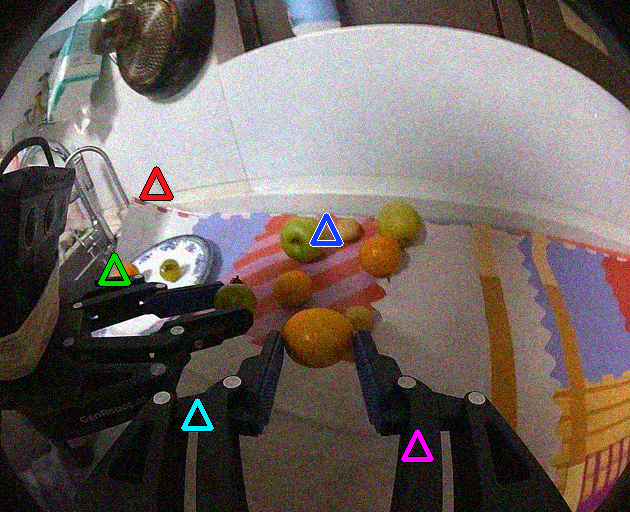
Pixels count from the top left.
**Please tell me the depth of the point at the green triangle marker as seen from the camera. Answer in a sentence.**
The distance between the camera and the point at the green triangle marker comes out to 32.2 centimetres.

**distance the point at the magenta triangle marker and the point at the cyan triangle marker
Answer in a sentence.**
A straight line from the point at the magenta triangle marker to the point at the cyan triangle marker would be 6.5 centimetres long.

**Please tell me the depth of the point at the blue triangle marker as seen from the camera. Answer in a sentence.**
Seen from the camera, the point at the blue triangle marker lies at a depth of 30.1 centimetres.

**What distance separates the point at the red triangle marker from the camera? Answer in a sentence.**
Looking through the camera, the point at the red triangle marker is about 40.1 centimetres away.

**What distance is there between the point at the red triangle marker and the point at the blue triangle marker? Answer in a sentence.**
Between the point at the red triangle marker and the point at the blue triangle marker, the distance is 38.6 centimetres.

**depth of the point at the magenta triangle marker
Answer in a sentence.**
Measured from the camera, the point at the magenta triangle marker is 4.7 centimetres away.

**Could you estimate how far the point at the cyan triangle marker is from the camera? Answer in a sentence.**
The range from the camera to the point at the cyan triangle marker is 6.0 centimetres.

